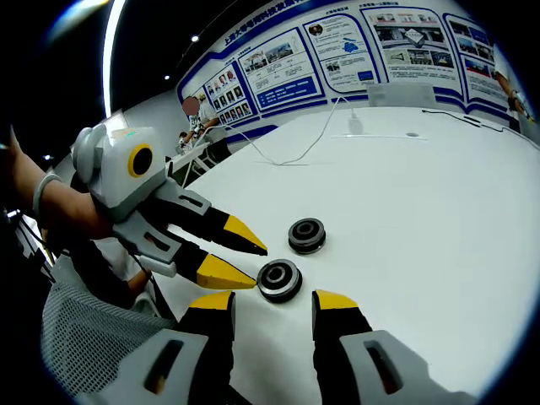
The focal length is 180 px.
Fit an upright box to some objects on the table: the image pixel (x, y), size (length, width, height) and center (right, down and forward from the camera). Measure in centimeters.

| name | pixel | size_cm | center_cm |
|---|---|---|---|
| black metal bearing | [306, 236] | [4.0, 3.9, 2.1] | [4.4, 3.9, 20.1] |

